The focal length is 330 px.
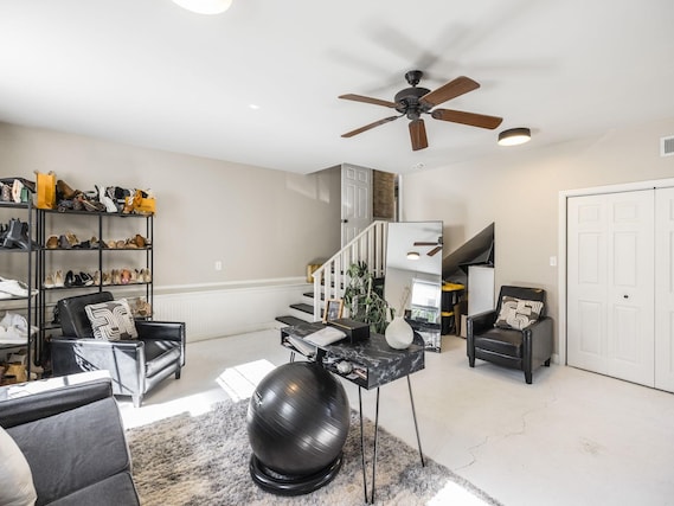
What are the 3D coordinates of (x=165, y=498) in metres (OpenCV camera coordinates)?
(-0.90, 1.29, 1.77)

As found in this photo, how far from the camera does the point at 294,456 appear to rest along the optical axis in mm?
1743

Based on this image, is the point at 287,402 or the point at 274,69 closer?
the point at 287,402

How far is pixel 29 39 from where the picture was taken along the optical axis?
2049 mm

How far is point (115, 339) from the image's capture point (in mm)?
3104

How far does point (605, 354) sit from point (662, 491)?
1979 millimetres

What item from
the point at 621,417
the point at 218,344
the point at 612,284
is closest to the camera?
the point at 621,417

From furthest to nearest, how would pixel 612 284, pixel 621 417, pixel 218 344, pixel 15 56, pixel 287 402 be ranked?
pixel 218 344 > pixel 612 284 > pixel 621 417 > pixel 15 56 > pixel 287 402

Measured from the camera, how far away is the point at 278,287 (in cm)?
543

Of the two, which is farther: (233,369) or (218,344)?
(218,344)

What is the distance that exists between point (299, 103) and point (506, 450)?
305cm

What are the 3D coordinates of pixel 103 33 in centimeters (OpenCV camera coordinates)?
(-137, -128, 198)

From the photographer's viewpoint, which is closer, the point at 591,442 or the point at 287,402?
the point at 287,402

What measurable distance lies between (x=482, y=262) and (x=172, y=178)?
4396 millimetres

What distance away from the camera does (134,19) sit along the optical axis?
1.85 metres

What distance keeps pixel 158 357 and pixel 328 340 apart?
71.3 inches

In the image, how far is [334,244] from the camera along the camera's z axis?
6.13 m

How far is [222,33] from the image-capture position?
1.97m

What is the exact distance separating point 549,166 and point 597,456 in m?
3.01

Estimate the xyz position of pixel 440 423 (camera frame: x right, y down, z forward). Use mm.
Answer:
(785, 1297, 2537)

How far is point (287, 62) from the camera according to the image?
7.38ft

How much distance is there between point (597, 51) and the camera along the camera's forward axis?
6.75 ft

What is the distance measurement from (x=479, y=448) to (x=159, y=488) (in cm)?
196
